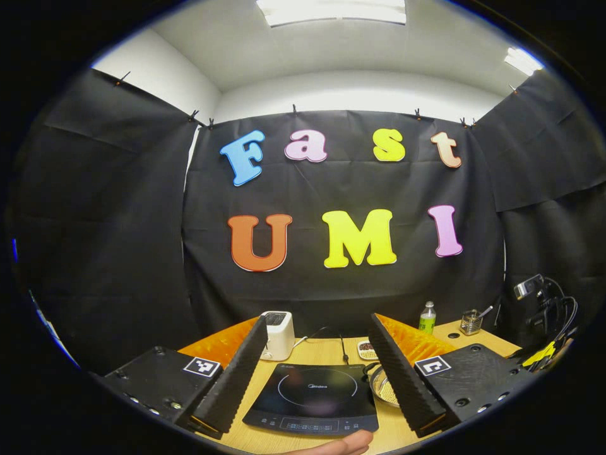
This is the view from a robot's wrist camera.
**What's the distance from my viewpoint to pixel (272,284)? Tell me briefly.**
88.4 centimetres, roughly.

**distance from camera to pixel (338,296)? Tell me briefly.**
It's 85.4 centimetres away.

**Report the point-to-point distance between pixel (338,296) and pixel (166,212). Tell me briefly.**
About 94.3 centimetres.

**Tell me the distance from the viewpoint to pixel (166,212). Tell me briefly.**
82.8 centimetres or so.

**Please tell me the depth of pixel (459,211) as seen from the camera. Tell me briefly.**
The camera is 80.1 centimetres from pixel (459,211).

